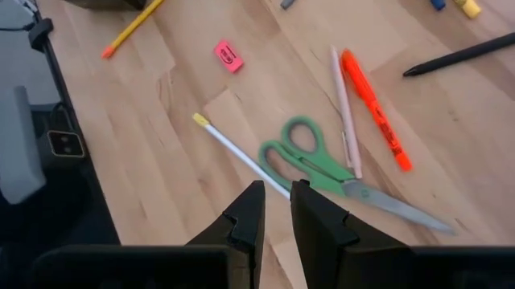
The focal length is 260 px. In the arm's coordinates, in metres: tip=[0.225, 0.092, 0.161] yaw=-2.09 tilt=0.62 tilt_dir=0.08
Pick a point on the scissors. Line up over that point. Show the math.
Scissors: pixel (338, 170)
Spot straight below the gripper: (328, 186)
Gap right in the image ≈ 0.010 m
Gap up in the image ≈ 0.016 m
Image right, in the arm's axes = (cos(yaw), sin(yaw)) = (cos(-2.09), sin(-2.09)) = (-0.496, -0.868)
Image up, in the arm's axes = (-sin(yaw), cos(yaw)) = (0.868, -0.496)
Move = gap right × image right + gap up × image up = 0.010 × (-0.496, -0.868) + 0.016 × (0.868, -0.496) = (0.009, -0.017) m
Goal = tip + move = (0.225, 0.092) + (0.009, -0.017) = (0.234, 0.075) m
Length of the move = √(0.009² + (-0.017)²) = 0.019 m
Lined up before moving (within 0.02 m)? 0.019 < 0.02, so yes
